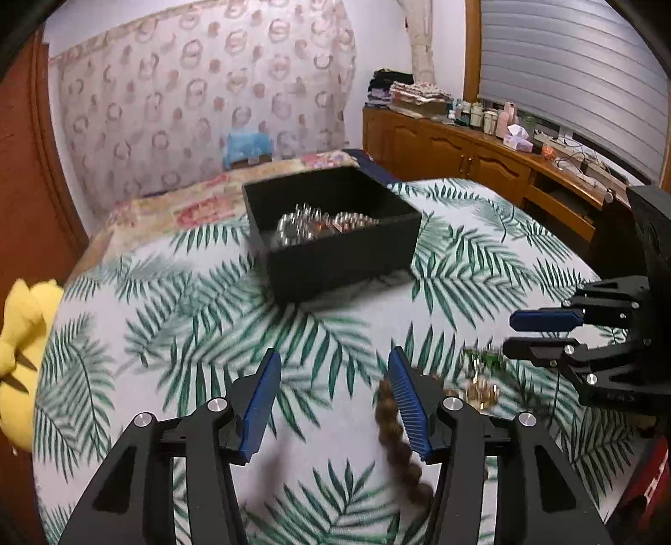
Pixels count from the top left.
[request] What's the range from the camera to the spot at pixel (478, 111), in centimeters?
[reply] about 129.9 centimeters
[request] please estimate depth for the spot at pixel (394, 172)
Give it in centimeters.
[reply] about 188.1 centimeters
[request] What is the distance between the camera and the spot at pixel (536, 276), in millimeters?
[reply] about 230 millimeters
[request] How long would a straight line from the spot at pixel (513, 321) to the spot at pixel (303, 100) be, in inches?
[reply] about 82.4 inches
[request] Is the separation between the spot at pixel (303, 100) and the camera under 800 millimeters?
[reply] no
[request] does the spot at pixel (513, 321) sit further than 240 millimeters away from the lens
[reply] no
